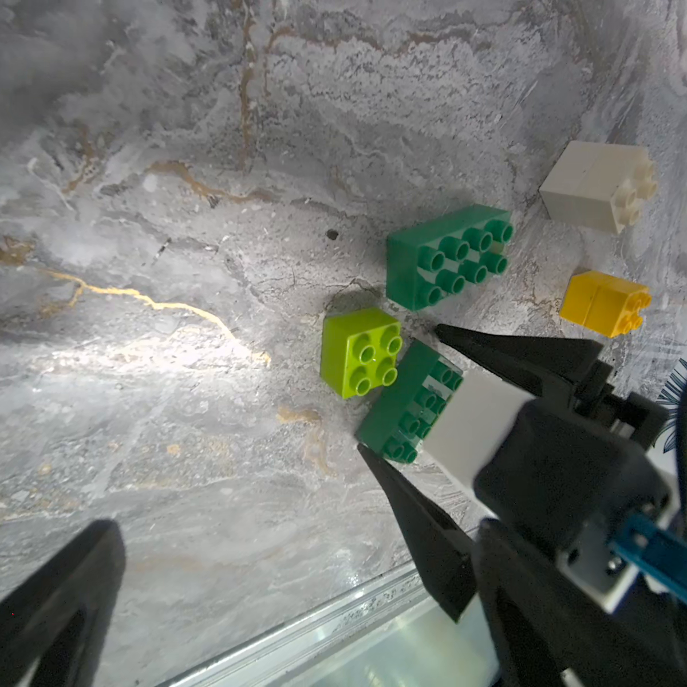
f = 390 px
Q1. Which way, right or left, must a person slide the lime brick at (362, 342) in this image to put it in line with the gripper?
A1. left

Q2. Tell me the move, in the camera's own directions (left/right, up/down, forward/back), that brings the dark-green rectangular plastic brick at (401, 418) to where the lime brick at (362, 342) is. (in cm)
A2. left: 2.7 cm, up: 4.0 cm, back: 4.3 cm

